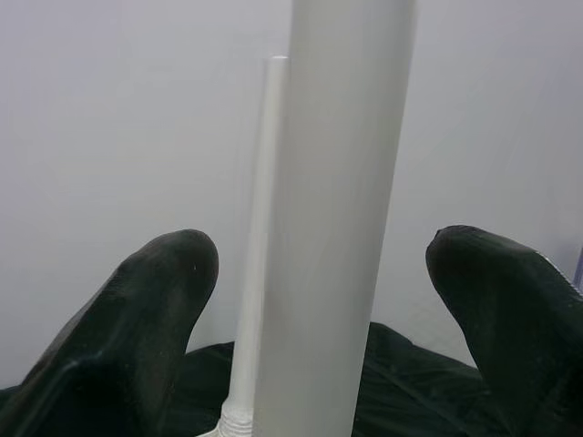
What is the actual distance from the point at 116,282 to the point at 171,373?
2.4 cm

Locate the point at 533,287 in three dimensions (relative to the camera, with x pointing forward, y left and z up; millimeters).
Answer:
(65, -42, -12)

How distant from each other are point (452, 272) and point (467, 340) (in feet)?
0.052

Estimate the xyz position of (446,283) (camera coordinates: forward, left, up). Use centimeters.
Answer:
(9.3, -3.8, -1.7)

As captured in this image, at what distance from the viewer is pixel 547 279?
6.5 cm

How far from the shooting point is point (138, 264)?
0.233 feet

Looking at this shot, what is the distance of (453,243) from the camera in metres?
0.091

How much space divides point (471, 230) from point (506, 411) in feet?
0.130

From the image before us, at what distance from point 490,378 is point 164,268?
71 mm

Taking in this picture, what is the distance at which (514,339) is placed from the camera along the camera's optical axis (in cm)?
6.6

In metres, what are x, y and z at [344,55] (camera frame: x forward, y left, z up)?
(0.107, -0.014, 0.047)

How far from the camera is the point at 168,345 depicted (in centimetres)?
7.2

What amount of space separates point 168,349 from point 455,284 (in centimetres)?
6.6

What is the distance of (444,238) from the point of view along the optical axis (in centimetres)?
9.5

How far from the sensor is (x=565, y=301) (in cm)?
6.1

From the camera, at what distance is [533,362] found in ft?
0.203

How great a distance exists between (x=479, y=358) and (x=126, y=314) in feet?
0.236

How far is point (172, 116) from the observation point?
17.53 inches
